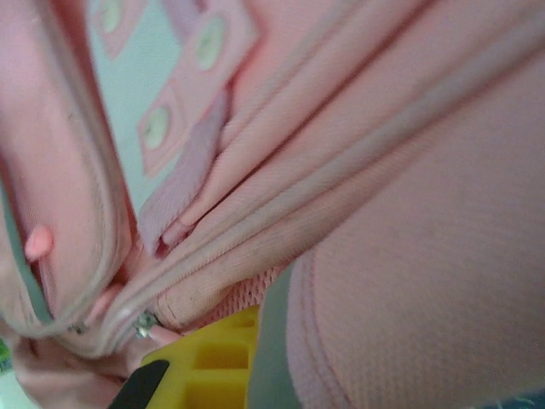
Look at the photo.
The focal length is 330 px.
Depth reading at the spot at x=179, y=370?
6.1 centimeters
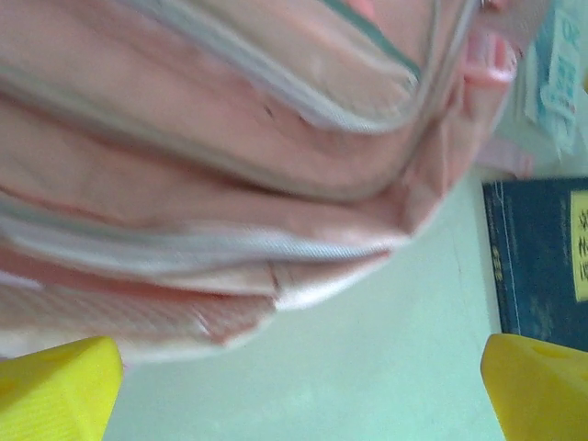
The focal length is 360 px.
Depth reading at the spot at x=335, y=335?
20.7 centimeters
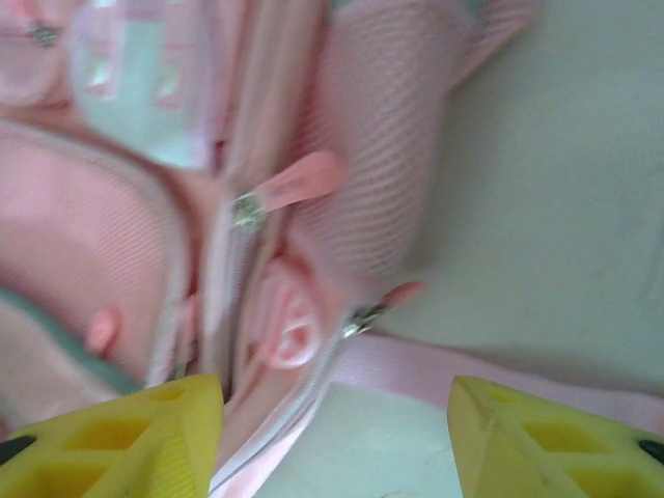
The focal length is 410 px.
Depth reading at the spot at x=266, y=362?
14.7 centimeters
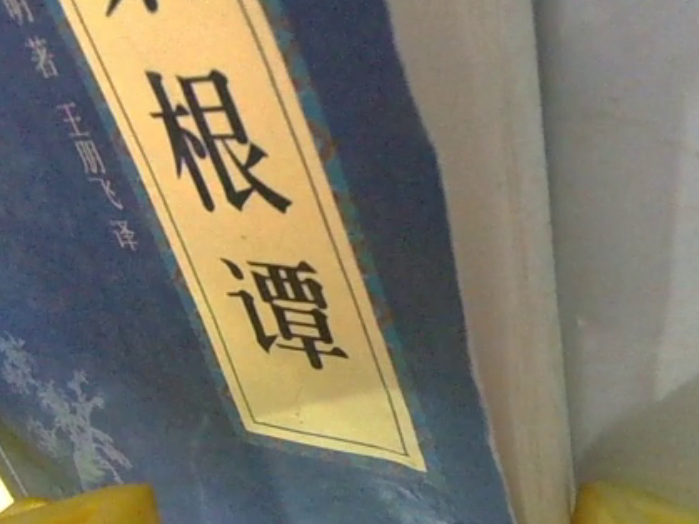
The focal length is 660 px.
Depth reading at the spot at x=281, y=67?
6.4 centimeters
